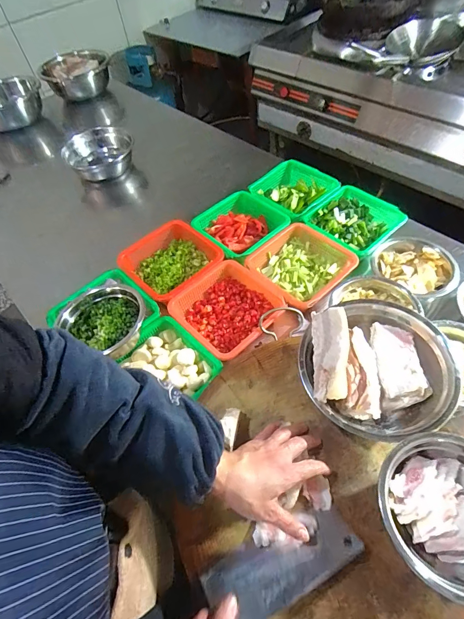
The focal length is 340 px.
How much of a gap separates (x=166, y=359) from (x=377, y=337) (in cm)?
34.3

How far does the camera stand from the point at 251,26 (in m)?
2.02

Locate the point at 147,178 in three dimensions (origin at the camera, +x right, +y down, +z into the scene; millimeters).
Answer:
(-257, -398, 1032)

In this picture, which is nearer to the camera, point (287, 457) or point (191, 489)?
point (191, 489)

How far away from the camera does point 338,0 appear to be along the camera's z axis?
1.55 metres

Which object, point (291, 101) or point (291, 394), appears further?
point (291, 101)

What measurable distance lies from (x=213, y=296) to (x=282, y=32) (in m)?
1.88

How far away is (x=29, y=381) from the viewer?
0.30 meters

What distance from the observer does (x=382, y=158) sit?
150.4cm

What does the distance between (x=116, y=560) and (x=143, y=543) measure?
0.05 metres

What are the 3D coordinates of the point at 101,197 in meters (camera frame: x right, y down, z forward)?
(-0.391, -0.337, 1.022)

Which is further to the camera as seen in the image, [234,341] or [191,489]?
[234,341]

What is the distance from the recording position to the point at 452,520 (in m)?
0.37

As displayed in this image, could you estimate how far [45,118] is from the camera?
129.4 cm

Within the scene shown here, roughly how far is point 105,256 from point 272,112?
1245 millimetres

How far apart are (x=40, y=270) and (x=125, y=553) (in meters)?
1.03

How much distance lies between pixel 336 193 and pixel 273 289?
31.2 centimetres

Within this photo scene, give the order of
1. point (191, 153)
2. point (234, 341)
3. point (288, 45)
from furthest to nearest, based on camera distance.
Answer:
point (288, 45), point (191, 153), point (234, 341)

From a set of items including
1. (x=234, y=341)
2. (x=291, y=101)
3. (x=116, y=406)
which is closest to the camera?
(x=116, y=406)

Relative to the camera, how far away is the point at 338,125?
5.027 feet

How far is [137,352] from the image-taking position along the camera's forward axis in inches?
23.20

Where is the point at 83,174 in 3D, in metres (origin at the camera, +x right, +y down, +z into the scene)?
(-0.412, -0.373, 0.944)

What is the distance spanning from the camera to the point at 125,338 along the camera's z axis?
20.87 inches
